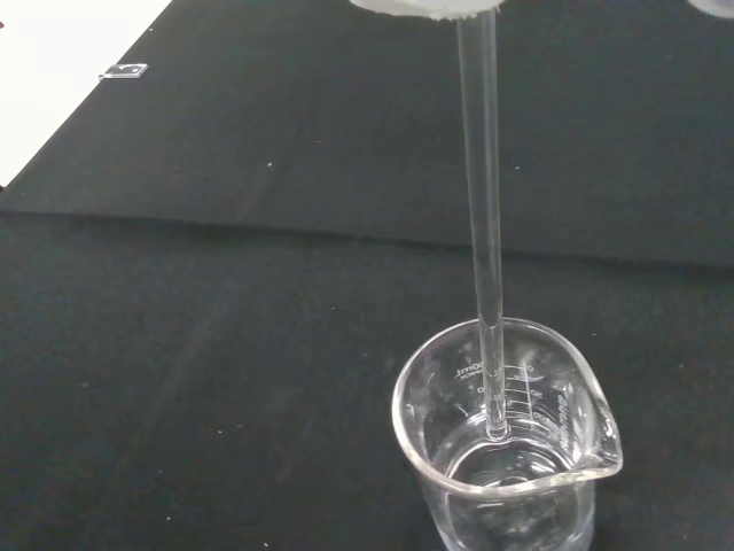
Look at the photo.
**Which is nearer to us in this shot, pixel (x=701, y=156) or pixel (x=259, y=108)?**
pixel (x=701, y=156)

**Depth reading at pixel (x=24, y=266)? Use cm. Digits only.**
48.5

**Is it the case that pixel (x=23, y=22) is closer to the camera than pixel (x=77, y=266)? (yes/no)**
no

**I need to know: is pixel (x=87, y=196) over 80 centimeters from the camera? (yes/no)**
no

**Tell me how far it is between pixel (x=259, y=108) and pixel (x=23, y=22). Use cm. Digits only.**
38.3

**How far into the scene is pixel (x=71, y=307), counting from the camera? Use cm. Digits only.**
44.8

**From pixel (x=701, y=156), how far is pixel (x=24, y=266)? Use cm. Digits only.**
44.4

